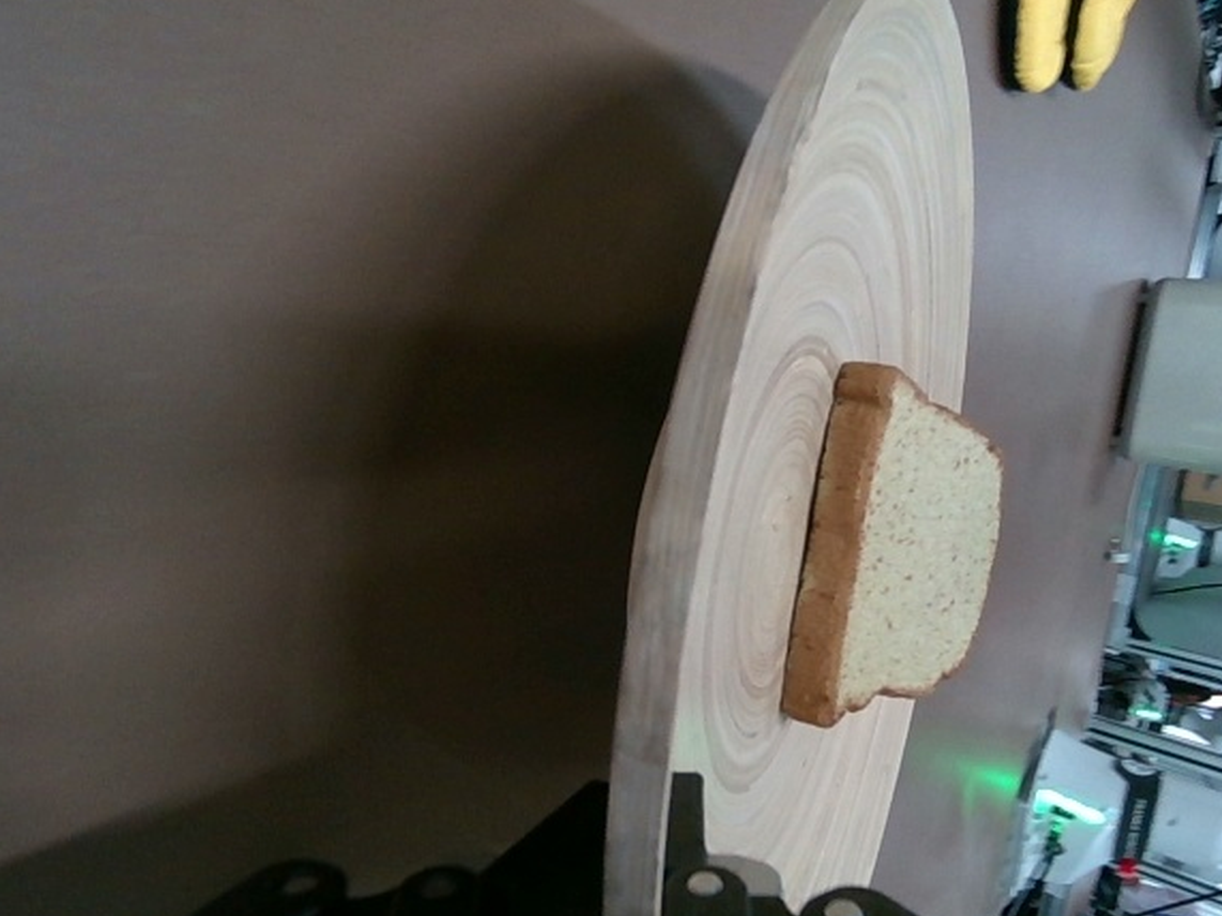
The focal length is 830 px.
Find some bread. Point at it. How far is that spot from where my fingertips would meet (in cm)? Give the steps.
Where the fingertips would meet: pixel (633, 821), depth ≈ 16.4 cm
Bread: pixel (908, 478), depth ≈ 23.0 cm
Forward = object depth - fingertip depth = 23.0 - 16.4 = 6.6 cm
Right of the fingertips ≈ 7.2 cm
Down from the fingertips ≈ -7.0 cm
Total distance = √(forward² + right² + down²) = √(6.6² + 7.2² + (-7.0)²) = 12.0 cm
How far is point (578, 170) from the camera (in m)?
0.194
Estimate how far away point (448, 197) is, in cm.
16.5
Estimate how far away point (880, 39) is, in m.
0.169
